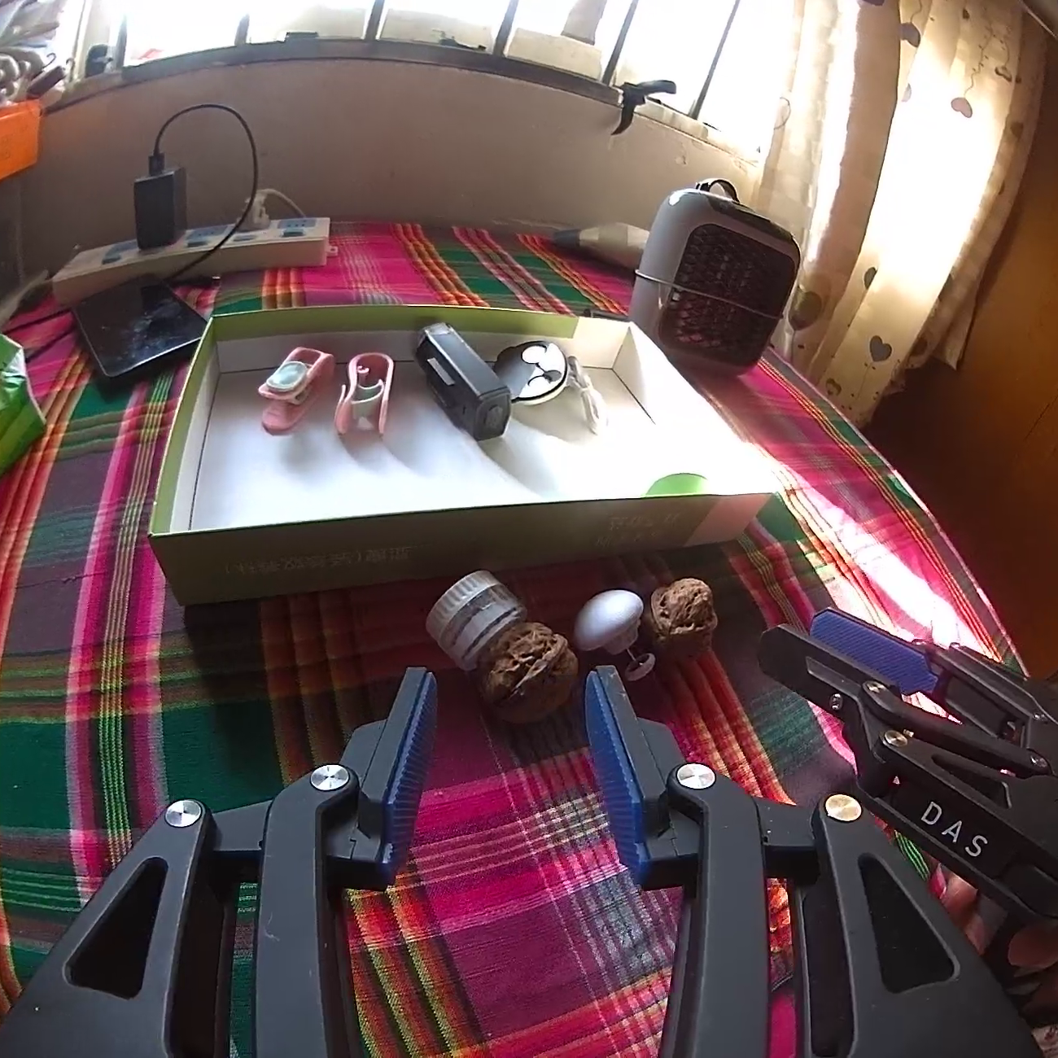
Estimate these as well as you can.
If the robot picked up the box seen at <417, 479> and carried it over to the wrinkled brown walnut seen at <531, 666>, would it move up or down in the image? Down.
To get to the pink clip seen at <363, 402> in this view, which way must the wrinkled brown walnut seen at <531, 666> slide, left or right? Left.
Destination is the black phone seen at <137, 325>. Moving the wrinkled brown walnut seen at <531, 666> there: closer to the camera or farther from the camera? Farther.
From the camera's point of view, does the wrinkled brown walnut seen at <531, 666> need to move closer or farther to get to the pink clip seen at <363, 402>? Farther.
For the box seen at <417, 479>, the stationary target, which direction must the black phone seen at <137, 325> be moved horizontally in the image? Right.
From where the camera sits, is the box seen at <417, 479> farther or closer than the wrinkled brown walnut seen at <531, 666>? Farther.
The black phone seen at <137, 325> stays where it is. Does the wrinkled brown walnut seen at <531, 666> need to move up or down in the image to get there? Up.
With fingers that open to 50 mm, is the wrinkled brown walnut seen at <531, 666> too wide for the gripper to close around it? No.
